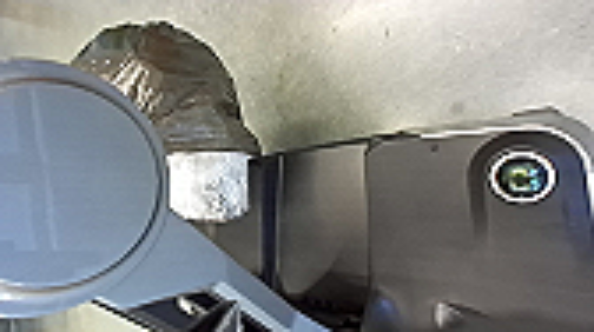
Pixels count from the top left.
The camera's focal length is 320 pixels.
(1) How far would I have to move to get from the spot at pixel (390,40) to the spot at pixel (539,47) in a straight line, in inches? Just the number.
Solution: 10.1
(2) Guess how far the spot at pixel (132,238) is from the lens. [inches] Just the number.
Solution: 8.8
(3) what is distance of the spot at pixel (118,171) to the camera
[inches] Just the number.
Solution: 8.6
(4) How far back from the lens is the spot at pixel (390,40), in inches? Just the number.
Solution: 26.3
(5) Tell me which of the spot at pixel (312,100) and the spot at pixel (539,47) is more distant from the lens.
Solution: spot at pixel (312,100)
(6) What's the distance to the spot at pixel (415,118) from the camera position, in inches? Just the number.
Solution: 25.5
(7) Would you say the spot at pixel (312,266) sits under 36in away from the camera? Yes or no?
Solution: yes
